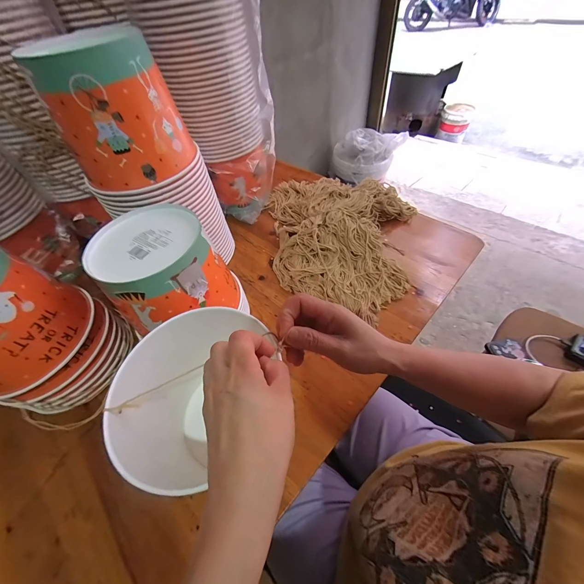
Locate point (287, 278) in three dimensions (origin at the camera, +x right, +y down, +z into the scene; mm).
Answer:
(-9, -23, 462)

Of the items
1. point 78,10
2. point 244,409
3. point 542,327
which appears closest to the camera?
point 244,409

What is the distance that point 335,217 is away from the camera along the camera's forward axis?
0.488 metres

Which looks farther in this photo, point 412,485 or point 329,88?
point 329,88

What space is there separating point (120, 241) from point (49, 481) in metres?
0.311

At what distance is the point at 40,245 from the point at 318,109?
1.300 metres

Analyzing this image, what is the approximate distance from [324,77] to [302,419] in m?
1.491

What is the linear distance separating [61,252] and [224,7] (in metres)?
0.493

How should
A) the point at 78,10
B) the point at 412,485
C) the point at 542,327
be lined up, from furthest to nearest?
1. the point at 542,327
2. the point at 78,10
3. the point at 412,485

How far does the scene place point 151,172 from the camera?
0.337 m

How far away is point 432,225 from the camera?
52.6 centimetres

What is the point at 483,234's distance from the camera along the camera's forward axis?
4.652ft

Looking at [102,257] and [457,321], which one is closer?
[102,257]

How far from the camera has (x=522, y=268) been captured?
126.8 centimetres

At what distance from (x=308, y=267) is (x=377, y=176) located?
1.141 meters

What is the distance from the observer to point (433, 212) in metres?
1.576

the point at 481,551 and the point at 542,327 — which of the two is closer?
the point at 481,551

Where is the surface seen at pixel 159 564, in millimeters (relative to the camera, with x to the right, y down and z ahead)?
(-138, 284, 272)

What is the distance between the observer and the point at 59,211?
1.555ft

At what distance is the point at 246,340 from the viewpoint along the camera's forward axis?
0.218 meters

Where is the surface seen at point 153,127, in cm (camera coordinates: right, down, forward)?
(-16.7, -19.8, 31.4)

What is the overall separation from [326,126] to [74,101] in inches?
53.00

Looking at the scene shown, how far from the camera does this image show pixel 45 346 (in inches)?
12.19
